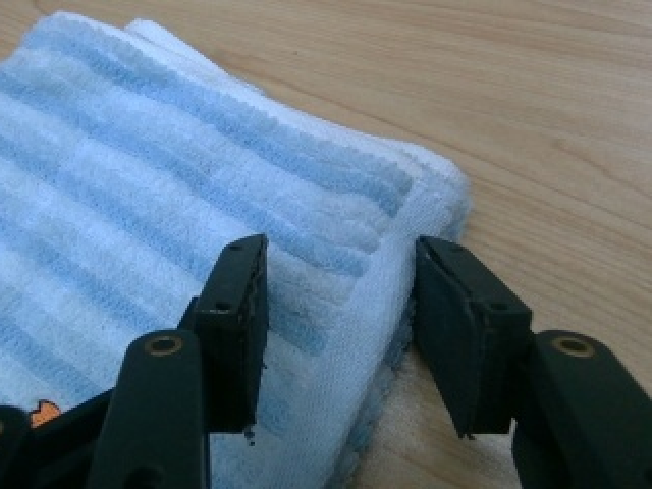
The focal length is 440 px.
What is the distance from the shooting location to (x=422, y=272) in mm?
87

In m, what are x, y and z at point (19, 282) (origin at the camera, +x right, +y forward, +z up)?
(-0.073, 0.101, -0.009)

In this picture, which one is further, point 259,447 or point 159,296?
point 159,296

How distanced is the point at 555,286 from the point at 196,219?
0.091 m

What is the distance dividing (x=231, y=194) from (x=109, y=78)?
0.055 m

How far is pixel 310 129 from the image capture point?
11.7cm

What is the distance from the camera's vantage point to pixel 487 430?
0.240 feet

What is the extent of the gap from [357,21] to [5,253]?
0.443 feet

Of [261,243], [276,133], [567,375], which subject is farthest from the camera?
[276,133]

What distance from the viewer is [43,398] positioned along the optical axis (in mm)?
91

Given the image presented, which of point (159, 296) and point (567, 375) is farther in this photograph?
point (159, 296)

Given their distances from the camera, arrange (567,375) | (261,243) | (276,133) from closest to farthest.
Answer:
(567,375) < (261,243) < (276,133)

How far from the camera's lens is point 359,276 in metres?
0.097

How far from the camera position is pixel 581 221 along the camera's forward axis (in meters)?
0.121

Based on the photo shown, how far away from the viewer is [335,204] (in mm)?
107

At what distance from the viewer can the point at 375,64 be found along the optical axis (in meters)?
0.150

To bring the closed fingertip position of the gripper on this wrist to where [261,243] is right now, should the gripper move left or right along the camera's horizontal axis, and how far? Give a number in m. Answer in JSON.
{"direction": "left", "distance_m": 0.018}

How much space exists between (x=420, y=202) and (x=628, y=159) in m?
0.071

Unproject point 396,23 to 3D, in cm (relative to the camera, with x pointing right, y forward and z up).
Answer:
(2.5, 15.9, 7.9)

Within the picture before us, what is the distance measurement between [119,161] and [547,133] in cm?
12.3

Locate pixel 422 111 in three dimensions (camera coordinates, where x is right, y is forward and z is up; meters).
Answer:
(0.030, 0.140, 0.042)

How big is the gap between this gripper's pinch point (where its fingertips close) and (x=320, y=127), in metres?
0.038

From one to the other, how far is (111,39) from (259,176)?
6.7 centimetres

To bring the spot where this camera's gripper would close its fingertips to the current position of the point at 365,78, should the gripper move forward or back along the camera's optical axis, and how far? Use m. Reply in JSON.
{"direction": "forward", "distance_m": 0.035}

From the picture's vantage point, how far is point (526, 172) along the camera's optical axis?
0.421ft

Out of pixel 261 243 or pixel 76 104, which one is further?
pixel 76 104

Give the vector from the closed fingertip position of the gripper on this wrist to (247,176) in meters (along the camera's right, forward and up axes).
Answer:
(-0.024, 0.002, 0.024)
